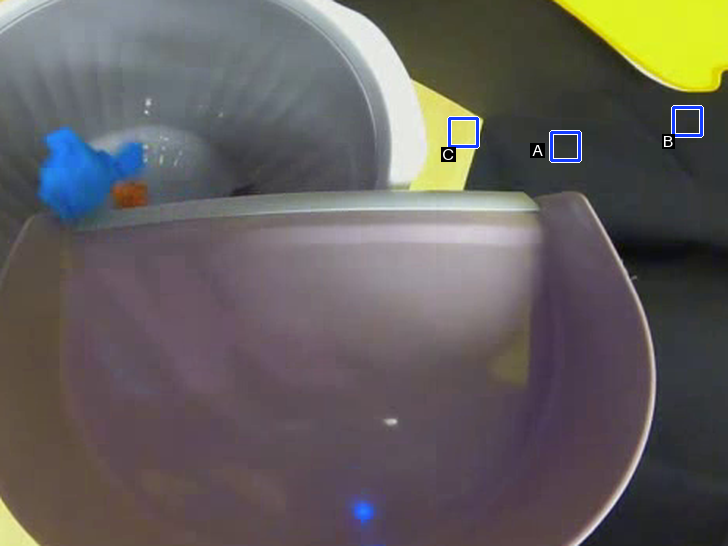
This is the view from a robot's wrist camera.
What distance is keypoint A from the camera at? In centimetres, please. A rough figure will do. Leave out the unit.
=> 46
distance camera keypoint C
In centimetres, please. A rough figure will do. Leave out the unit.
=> 55
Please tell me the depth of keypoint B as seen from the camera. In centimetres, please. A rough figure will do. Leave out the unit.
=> 30
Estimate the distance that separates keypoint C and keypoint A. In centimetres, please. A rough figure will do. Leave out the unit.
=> 13
